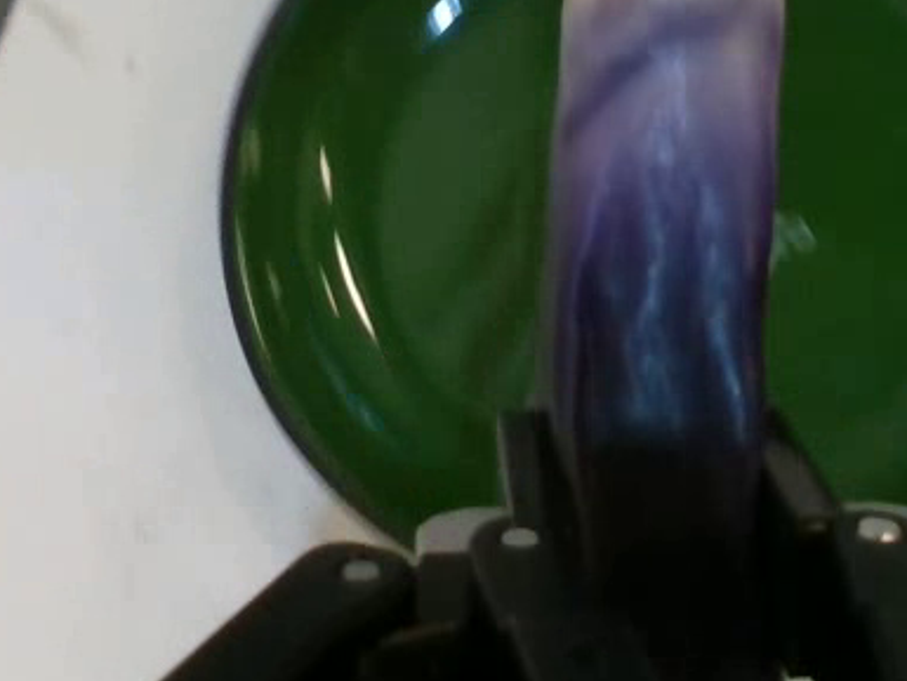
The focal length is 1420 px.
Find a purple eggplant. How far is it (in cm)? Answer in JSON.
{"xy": [663, 142], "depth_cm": 15.2}
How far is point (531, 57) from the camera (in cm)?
39.3
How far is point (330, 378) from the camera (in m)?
0.38
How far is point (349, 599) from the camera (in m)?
0.13
